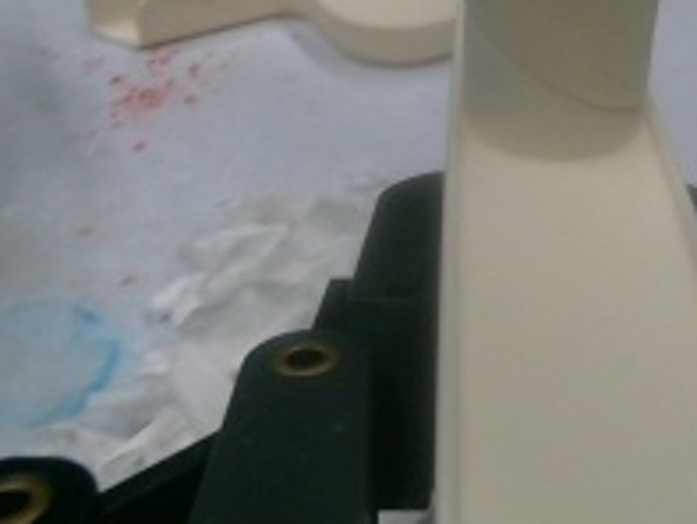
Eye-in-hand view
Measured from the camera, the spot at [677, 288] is 7.7 cm away.
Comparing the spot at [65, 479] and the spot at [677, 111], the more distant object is the spot at [677, 111].
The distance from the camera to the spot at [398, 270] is 8.7 cm.
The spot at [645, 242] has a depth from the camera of 8.2 cm.
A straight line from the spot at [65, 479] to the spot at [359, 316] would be 3.0 cm long.
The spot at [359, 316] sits 8.3 cm from the camera.
